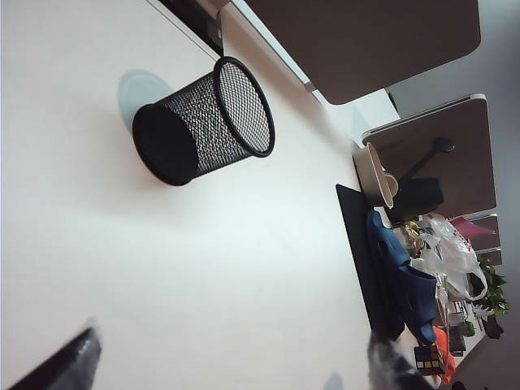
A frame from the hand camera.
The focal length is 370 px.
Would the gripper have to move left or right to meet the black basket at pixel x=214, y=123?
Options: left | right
left
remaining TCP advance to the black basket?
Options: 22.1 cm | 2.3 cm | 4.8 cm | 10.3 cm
22.1 cm
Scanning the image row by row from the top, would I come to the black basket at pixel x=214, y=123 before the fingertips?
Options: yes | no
yes
